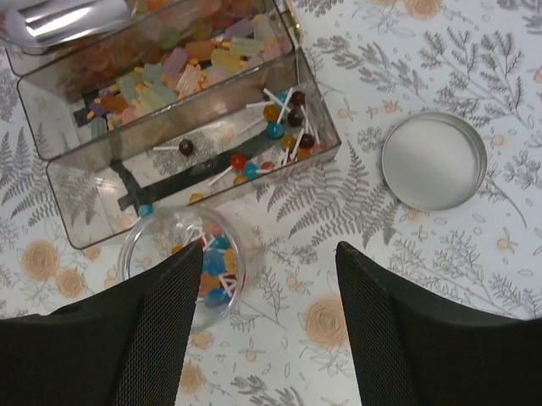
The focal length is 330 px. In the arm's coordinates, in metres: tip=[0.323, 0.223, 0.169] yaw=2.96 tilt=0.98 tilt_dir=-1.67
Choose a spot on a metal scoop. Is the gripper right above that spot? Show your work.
Metal scoop: at (30, 23)
Where the gripper would land: (292, 245)
Error right in the image ~ -0.194 m
Error up in the image ~ 0.169 m
Image right, in the arm's axes = (cos(yaw), sin(yaw)) = (cos(2.96), sin(2.96)) = (-0.984, 0.181)
Image up, in the arm's axes = (-sin(yaw), cos(yaw)) = (-0.181, -0.984)
Move = error right * image right + error up * image up = -0.194 * (-0.984, 0.181) + 0.169 * (-0.181, -0.984) = (0.160, -0.201) m
Goal = tip + move = (0.323, 0.223) + (0.160, -0.201) = (0.483, 0.022) m
Length of the move = sqrt(0.160**2 + (-0.201)**2) = 0.257 m
Lined up (within 0.02 m)? 0.257 >= 0.02, so no
